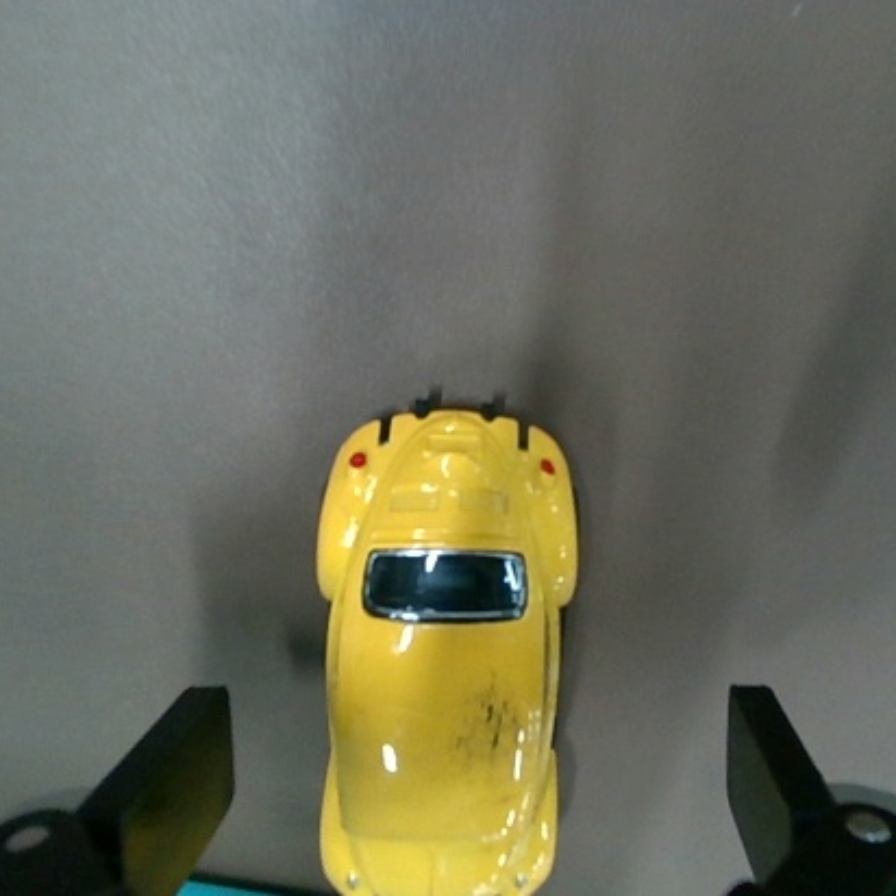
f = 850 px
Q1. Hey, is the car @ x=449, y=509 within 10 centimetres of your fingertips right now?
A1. yes

